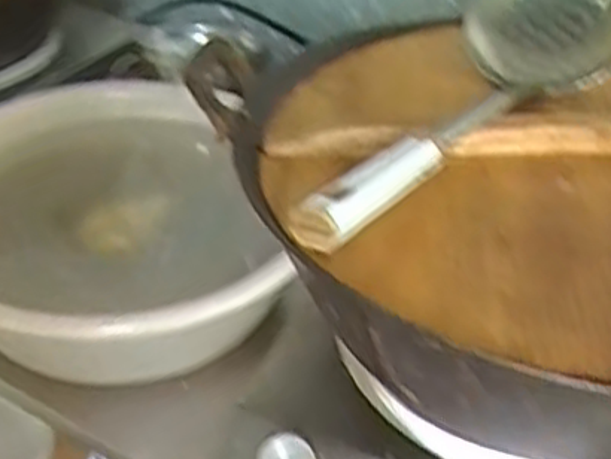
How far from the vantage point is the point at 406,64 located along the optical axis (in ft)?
2.182

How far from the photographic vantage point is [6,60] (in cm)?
85.6

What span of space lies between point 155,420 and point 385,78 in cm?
34.7

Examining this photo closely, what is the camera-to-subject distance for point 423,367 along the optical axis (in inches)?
19.13

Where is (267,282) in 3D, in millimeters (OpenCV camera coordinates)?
(-28, 39, 671)

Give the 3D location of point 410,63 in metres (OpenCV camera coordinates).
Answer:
(0.077, -0.122, 0.667)

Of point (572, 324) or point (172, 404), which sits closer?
point (572, 324)

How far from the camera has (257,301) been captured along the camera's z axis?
673 mm

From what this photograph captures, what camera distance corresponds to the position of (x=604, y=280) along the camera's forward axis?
47.5 centimetres

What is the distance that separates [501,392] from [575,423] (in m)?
0.052

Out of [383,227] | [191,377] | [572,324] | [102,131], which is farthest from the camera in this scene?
[102,131]

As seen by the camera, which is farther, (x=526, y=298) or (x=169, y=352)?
(x=169, y=352)

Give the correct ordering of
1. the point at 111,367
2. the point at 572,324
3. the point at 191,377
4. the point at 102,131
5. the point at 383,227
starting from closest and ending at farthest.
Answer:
1. the point at 572,324
2. the point at 383,227
3. the point at 111,367
4. the point at 191,377
5. the point at 102,131

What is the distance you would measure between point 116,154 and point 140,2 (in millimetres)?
260

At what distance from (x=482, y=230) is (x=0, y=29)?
19.51 inches

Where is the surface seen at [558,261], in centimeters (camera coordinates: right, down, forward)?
(13.4, 1.7, 49.0)

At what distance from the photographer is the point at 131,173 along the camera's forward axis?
2.887 ft

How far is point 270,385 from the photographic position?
683mm

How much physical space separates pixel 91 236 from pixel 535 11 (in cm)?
42.1

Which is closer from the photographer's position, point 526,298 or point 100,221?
point 526,298

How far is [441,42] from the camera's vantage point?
27.38 inches

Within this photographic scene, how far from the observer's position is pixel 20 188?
82.1 centimetres

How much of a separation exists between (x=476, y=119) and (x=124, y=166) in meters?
0.418
